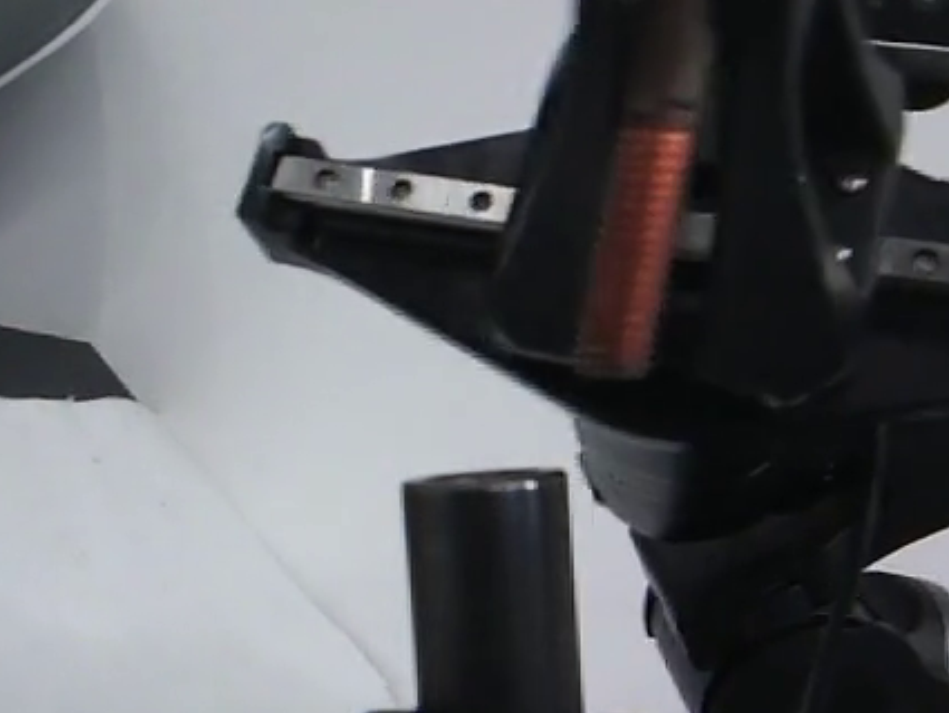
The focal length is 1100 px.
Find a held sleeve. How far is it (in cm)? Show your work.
Position in the image: (490, 629)
Edges: (414, 649), (577, 638)
Size in pixels = √((577 − 414)² + (649 − 638)²) = 163 px
Physical size ≈ 1.7 cm
Depth = focal length × physical size ÷ size in pixels = 1100 × 1.7 ÷ 163 = 11.5 cm
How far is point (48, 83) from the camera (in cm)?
80.6
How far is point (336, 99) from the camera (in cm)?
73.4
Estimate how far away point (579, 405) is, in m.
0.20
